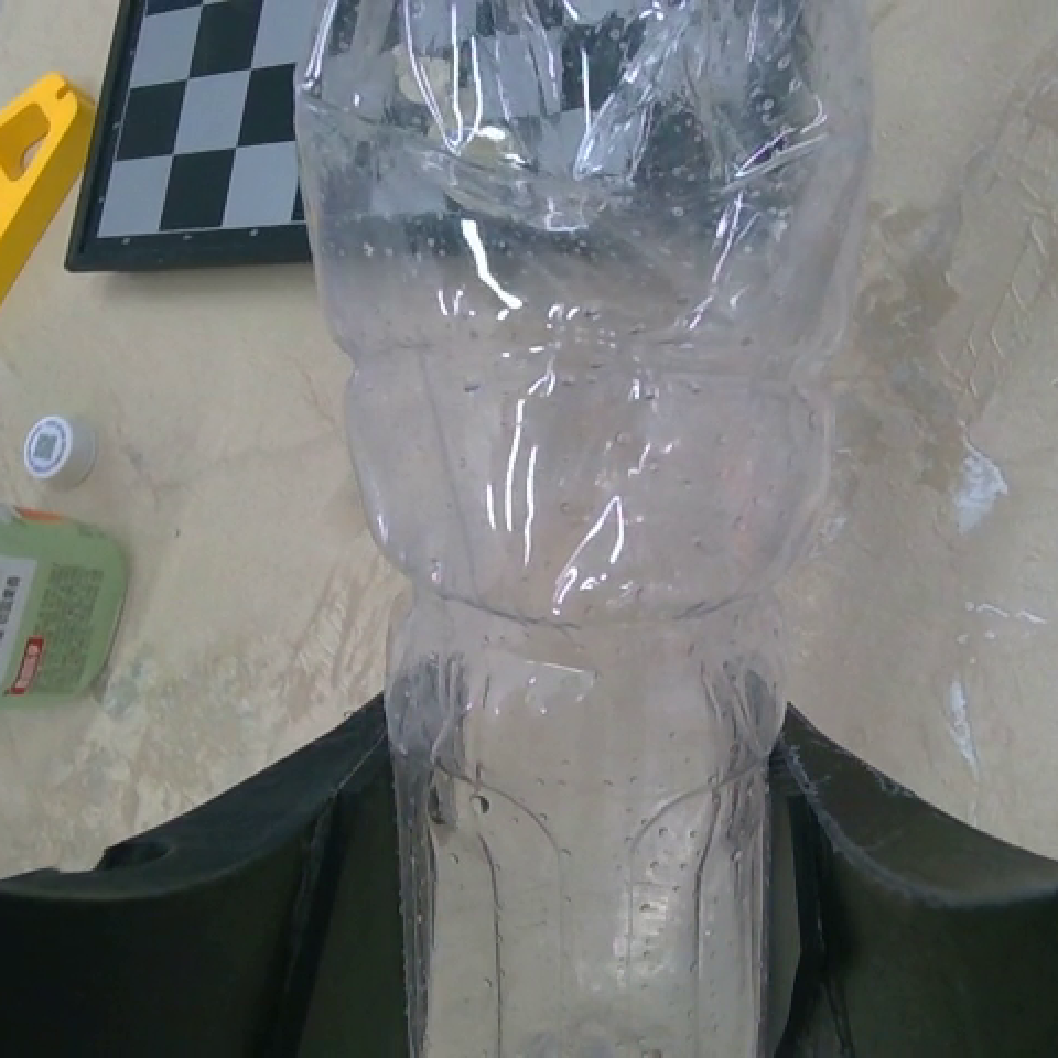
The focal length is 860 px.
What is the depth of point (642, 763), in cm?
8.5
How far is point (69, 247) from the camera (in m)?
0.378
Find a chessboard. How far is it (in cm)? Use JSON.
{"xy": [190, 186], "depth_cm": 36.1}
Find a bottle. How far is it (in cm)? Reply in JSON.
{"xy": [23, 585], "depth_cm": 31.9}
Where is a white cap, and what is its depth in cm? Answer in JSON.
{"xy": [62, 446], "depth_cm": 37.4}
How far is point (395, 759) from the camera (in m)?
0.102
